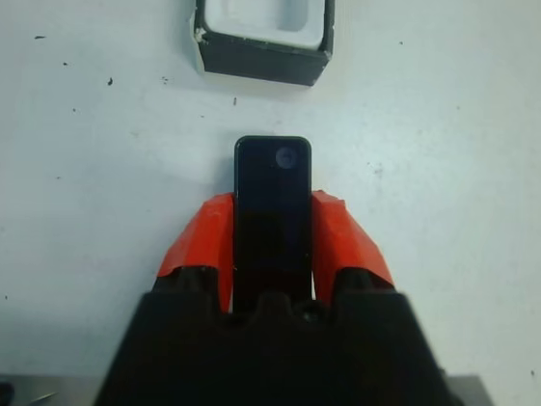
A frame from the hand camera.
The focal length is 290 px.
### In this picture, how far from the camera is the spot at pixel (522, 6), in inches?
5.9 in

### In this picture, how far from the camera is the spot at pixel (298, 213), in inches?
4.1 in

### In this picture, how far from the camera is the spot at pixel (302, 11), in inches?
4.4 in

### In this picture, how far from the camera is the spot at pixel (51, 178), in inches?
4.2 in

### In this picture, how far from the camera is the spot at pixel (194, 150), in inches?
4.6 in

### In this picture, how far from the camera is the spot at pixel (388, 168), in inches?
5.1 in

